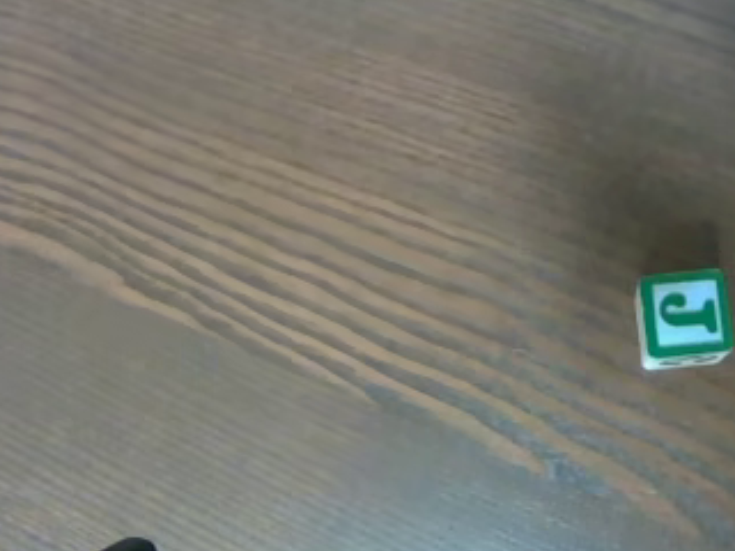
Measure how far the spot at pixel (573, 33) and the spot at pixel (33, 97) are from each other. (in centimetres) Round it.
25
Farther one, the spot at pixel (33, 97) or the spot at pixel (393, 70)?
spot at pixel (33, 97)
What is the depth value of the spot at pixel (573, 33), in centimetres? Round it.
32
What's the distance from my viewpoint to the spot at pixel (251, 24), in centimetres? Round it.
37
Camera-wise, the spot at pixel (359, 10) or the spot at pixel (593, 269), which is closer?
spot at pixel (593, 269)
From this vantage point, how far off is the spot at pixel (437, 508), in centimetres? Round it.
29
